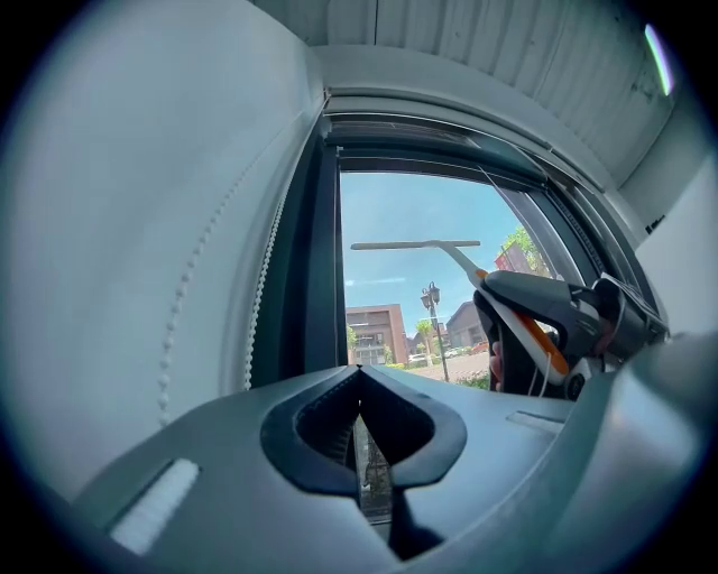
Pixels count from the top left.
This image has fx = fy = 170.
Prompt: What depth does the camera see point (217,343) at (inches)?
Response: around 3.4 in

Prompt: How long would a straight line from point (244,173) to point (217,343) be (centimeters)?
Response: around 14.0 cm

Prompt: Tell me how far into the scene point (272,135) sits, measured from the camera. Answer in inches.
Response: around 6.1 in

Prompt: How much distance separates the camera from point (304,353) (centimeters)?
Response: around 14.0 cm

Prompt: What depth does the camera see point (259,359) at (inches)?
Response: around 4.6 in

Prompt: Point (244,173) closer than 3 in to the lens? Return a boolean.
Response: false

